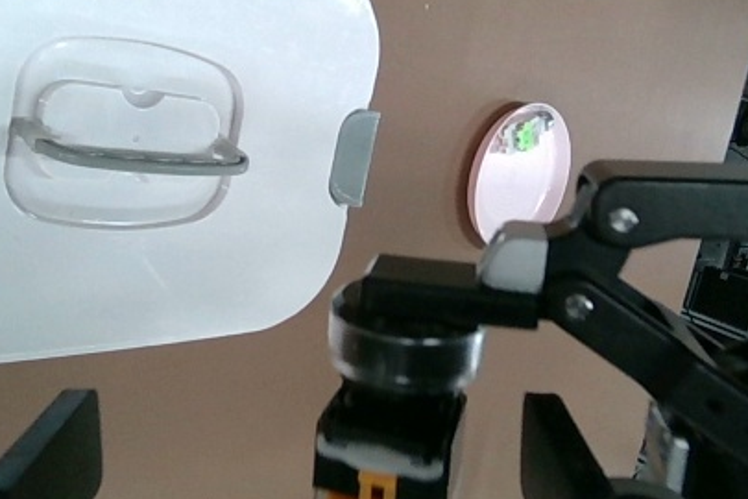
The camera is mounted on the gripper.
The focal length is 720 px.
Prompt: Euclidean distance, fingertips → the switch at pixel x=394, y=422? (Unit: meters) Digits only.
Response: 0.033

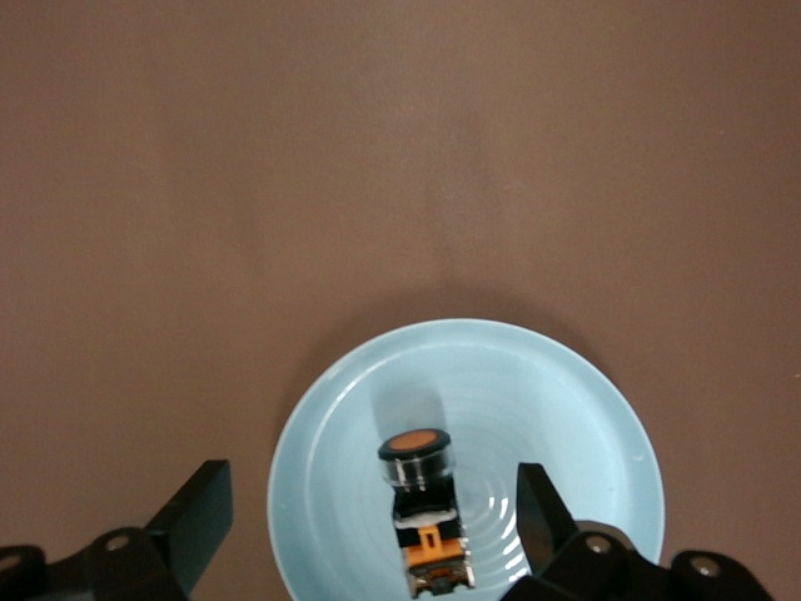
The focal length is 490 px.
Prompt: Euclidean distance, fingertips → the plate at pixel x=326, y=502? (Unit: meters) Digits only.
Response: 0.096

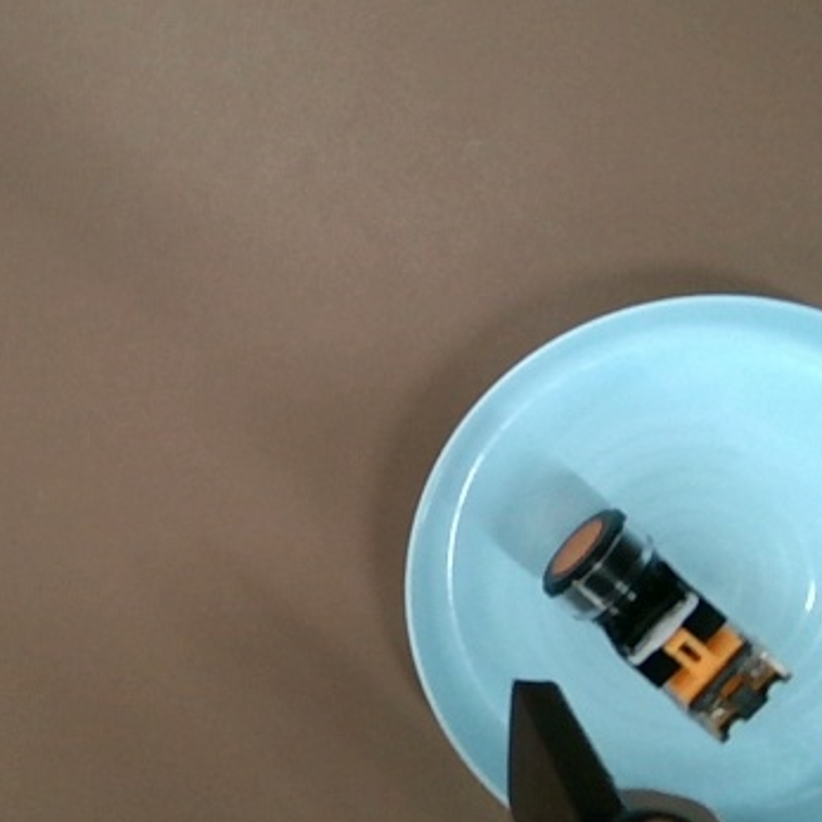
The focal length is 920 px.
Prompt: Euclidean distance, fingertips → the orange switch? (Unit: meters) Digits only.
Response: 0.154

